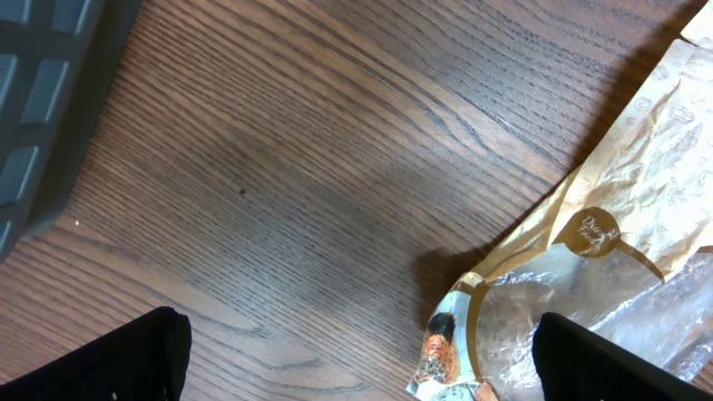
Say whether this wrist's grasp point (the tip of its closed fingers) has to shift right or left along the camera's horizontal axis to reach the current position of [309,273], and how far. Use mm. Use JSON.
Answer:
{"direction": "left", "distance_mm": 26}

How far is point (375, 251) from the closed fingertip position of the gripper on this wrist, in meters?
0.099

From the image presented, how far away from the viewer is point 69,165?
0.611ft

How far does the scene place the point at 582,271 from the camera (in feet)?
0.594

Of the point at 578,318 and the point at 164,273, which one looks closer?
the point at 578,318

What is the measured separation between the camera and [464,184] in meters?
0.182

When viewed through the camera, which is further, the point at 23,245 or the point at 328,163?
the point at 23,245

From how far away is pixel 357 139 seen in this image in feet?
0.594

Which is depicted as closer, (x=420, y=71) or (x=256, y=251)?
(x=420, y=71)

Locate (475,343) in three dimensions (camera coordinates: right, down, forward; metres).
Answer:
(0.053, 0.065, 0.164)

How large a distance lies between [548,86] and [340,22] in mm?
103

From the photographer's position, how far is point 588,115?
171mm

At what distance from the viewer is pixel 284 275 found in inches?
7.88

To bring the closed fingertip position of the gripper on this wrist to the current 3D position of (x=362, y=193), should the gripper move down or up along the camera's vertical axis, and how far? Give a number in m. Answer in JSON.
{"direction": "up", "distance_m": 0.038}

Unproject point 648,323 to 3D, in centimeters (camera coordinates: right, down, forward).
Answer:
(13.1, 5.5, 16.2)

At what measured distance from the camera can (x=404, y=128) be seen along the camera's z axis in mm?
178

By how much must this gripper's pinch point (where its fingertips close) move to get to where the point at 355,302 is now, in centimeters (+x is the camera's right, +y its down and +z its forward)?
(0.0, 2.2, 10.6)

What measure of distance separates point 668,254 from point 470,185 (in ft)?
0.328

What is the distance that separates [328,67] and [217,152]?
7.1cm

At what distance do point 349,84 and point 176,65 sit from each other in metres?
0.086

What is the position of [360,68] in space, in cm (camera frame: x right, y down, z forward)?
(0.1, -6.4, 17.3)

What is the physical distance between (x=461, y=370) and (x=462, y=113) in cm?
11.9

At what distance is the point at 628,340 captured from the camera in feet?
0.533

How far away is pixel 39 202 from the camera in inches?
7.08

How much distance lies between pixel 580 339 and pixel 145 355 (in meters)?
0.096
